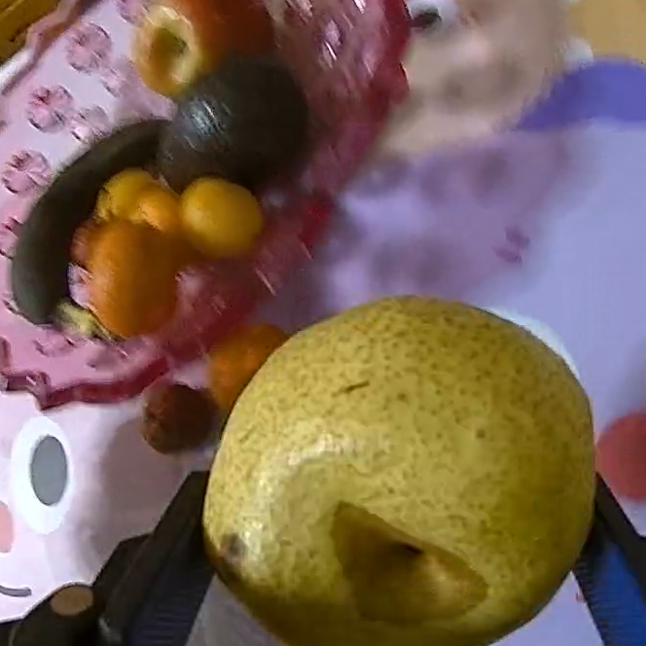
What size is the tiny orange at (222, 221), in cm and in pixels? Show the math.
Actual size ~ 3.2 cm
Edge pixels: (222, 179), (222, 258)
Size in pixels = 258 - 179 = 79 px
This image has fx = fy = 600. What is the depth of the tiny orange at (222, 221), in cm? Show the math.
Distance from the camera = focal length * actual size / size in pixels = 600 * 3.2 / 79 = 24.3 cm
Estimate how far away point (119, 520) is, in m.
0.268
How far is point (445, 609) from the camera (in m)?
0.086
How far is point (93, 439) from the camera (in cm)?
28.4
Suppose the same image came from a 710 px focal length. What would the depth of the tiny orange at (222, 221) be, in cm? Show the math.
Distance from the camera = focal length * actual size / size in pixels = 710 * 3.2 / 79 = 28.8 cm
